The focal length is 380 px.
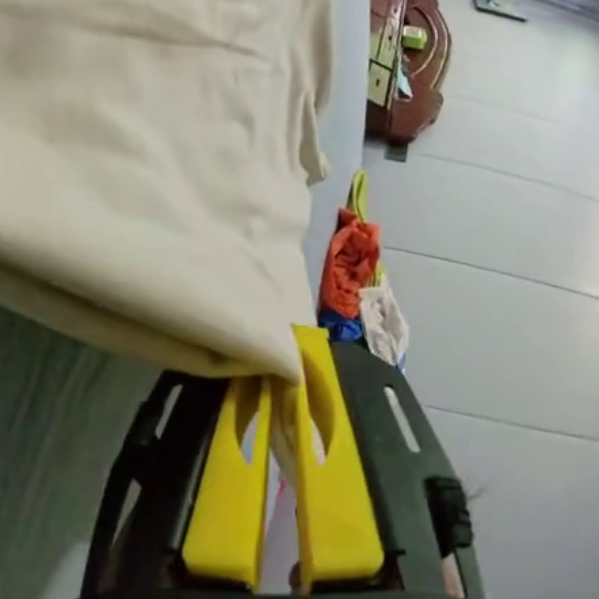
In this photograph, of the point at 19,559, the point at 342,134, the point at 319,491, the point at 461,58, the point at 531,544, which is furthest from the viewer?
the point at 461,58

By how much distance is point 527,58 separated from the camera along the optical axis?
1.976m

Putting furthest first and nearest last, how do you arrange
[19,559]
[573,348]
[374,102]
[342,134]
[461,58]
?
[461,58] > [374,102] > [573,348] > [342,134] > [19,559]

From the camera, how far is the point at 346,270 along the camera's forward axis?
91.8 cm

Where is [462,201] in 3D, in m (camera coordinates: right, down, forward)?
(0.698, -0.429, 1.538)

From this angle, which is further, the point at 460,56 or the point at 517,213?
the point at 460,56

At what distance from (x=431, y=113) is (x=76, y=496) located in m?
2.030

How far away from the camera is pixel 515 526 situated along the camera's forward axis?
1.018 m

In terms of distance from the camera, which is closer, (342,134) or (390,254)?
(342,134)

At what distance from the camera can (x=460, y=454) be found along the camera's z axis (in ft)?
3.753

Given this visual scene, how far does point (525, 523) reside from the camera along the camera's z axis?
1.018m

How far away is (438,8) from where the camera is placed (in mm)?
2231

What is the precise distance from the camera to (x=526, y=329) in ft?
4.210

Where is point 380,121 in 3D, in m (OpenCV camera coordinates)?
(0.380, -0.837, 1.678)

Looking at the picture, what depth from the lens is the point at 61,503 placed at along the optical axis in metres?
0.128

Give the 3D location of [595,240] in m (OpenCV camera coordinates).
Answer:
(1.303, -0.288, 1.391)

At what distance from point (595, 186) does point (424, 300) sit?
3.746 ft

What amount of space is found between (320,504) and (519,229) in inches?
66.88

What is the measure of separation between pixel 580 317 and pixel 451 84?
1425 millimetres

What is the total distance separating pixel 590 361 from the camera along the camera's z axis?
120.2 centimetres

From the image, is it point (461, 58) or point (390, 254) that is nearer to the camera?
point (390, 254)

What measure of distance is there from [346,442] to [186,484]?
36 millimetres

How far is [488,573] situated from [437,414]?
58.9 cm
